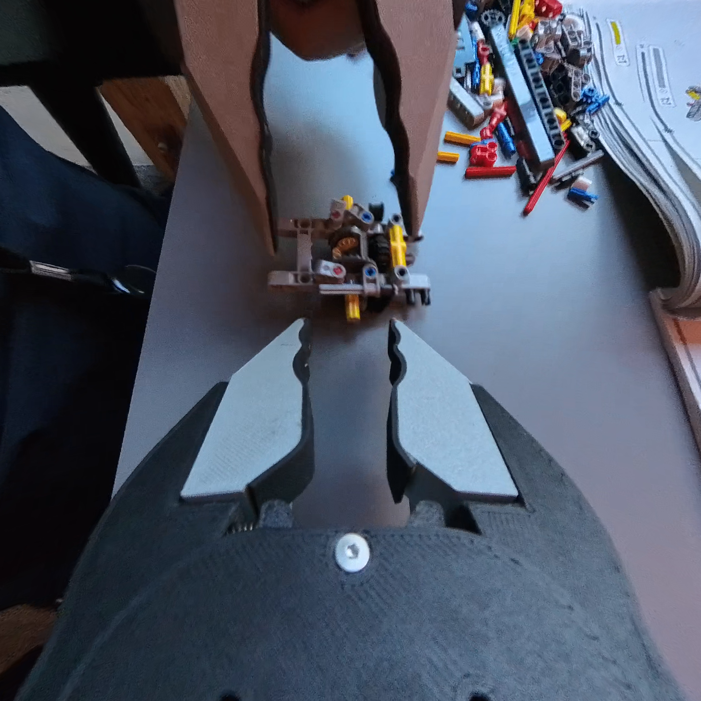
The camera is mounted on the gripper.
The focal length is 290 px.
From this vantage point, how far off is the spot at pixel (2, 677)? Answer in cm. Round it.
about 26 centimeters
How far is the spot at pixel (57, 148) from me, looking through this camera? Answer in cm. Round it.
about 104 centimeters
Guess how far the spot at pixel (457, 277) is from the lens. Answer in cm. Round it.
about 17 centimeters
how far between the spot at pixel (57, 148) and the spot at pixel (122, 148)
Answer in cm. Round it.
about 112 centimeters
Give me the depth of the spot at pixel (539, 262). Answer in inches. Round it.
about 7 inches
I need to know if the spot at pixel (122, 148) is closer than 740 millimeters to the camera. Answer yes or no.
yes
